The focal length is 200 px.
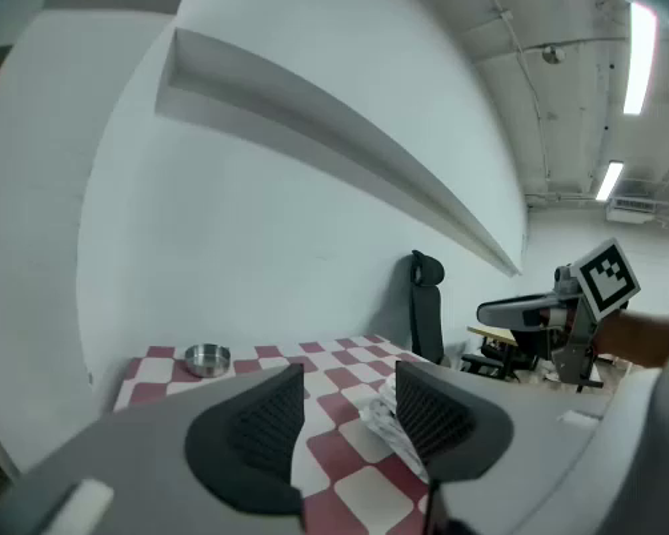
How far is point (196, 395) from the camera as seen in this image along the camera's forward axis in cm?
6.5

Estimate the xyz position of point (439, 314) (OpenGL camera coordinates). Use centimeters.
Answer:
(56.9, -26.2, -100.0)

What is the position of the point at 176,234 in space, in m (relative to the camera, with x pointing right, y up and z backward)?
(-0.391, 0.079, -0.427)

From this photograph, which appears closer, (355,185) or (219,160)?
(219,160)

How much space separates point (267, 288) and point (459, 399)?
1.876 feet

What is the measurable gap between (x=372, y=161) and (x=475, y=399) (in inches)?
32.57

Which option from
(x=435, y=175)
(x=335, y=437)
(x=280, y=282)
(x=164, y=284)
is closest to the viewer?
(x=335, y=437)

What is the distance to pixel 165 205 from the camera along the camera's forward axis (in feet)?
1.316

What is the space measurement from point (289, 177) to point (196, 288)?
405 millimetres

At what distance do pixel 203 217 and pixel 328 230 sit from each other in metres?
0.379

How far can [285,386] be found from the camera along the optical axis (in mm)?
92

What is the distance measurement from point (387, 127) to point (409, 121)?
6.30 inches

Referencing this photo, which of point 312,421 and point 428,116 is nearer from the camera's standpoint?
point 312,421

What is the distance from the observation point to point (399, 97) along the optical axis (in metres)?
0.572

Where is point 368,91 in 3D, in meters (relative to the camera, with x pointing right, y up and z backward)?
(0.097, 0.548, -0.494)

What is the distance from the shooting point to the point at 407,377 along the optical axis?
0.096 m

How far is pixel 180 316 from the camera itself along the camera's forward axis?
44.9 cm

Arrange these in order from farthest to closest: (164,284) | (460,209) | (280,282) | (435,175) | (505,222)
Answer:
(505,222) > (460,209) > (435,175) > (280,282) > (164,284)

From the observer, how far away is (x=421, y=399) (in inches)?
3.22

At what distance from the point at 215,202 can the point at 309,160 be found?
0.315 metres

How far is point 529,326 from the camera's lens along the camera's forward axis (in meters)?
0.161

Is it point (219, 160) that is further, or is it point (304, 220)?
point (304, 220)

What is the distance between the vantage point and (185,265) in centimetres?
44.8
